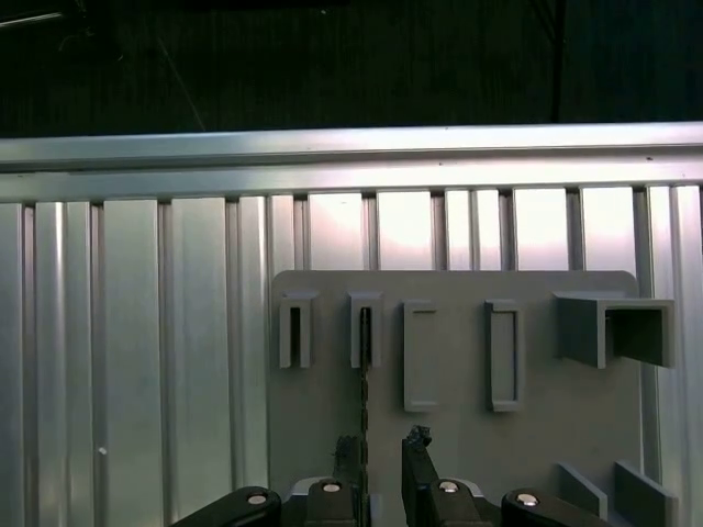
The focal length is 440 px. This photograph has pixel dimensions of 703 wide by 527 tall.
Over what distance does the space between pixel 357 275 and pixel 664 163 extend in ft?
0.630

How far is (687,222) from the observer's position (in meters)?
0.253

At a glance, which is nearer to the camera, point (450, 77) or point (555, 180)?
point (555, 180)

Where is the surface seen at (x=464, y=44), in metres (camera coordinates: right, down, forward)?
(0.282, -0.556, 1.067)

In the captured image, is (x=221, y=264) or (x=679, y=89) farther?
(x=679, y=89)

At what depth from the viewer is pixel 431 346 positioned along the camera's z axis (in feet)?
0.776

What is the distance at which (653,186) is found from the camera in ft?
0.832

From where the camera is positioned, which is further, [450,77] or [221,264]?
[450,77]

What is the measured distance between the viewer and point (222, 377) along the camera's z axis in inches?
9.74

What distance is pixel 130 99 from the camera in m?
1.053

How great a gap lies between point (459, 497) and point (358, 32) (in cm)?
115.1

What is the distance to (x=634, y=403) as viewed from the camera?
243 mm

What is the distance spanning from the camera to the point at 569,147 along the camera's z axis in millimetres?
252

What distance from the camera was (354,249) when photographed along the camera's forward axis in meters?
0.250

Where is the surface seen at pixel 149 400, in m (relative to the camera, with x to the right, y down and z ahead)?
(-0.114, 0.075, 0.247)

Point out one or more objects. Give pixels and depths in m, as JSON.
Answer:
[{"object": "tray", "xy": [456, 439], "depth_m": 0.242}, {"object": "ram", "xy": [363, 373], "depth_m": 0.230}]

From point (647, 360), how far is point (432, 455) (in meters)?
0.122

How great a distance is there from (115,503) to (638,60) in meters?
1.376
